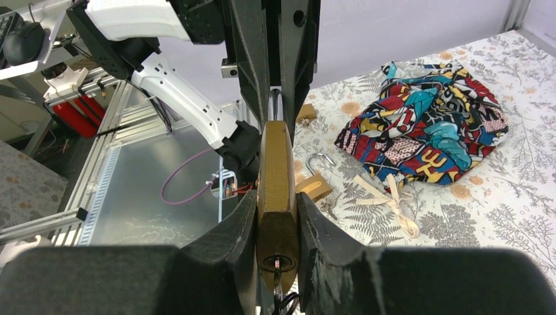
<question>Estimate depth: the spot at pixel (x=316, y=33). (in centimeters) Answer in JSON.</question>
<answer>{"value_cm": 21}</answer>
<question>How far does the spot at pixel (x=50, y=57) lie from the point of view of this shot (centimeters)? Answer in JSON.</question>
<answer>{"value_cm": 66}</answer>
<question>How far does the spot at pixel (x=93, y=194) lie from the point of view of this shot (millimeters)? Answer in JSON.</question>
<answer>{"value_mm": 783}</answer>
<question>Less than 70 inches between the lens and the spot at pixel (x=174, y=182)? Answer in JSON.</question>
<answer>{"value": true}</answer>
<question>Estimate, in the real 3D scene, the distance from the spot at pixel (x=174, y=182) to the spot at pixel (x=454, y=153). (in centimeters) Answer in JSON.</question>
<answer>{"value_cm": 64}</answer>
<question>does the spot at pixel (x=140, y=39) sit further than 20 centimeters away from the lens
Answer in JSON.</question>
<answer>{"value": true}</answer>
